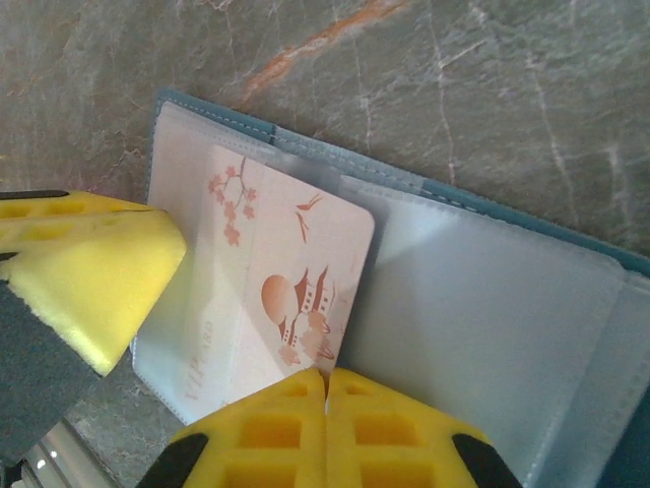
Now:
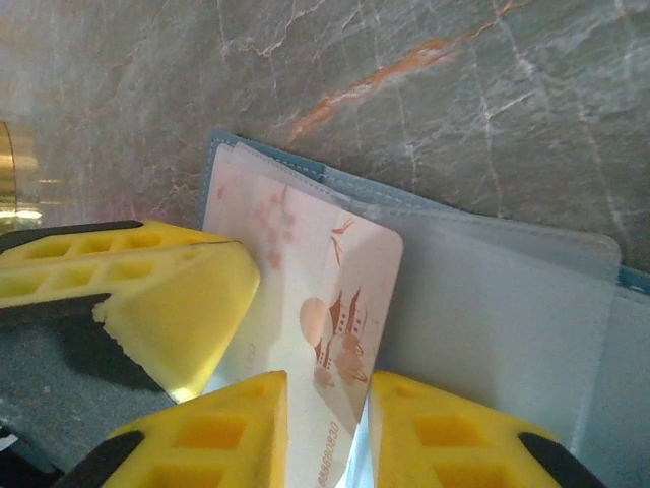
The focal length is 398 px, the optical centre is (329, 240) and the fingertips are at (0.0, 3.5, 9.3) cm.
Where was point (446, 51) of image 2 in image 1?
[402, 1]
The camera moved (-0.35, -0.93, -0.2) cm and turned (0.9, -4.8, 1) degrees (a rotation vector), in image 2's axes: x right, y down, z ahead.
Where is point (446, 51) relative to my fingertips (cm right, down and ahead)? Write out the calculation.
In image 1: (402, 1)
Lens distortion: small
With the camera's turn undone = (402, 1) rotated by (-0.9, 4.8, -1) degrees = (432, 4)
Disparity in y = 4 - 51 = -47 px
Pixels from centre = 4 - 240 = -236 px
Depth = (focal length * move down - pixels from centre * move ahead) / disparity = (398 * (-0.93) - (-236) * (-0.2)) / (-47) = (-370.14 - 47.2) / (-47) = -417.34 / (-47) = 8.9 cm
Right of the camera = (x - centre x) * depth / focal length = (446 - 329) * 8.9 / 398 = 2.6 cm
Down from the camera = (y - centre y) * depth / focal length = (51 - 240) * 8.9 / 398 = -4.2 cm
From the fingertips = (right, down, depth) - fingertips = (2.6, -4.2, 8.9) - (0.0, 3.5, 9.3) = (2.6, -7.7, -0.4) cm
Between the fingers? no
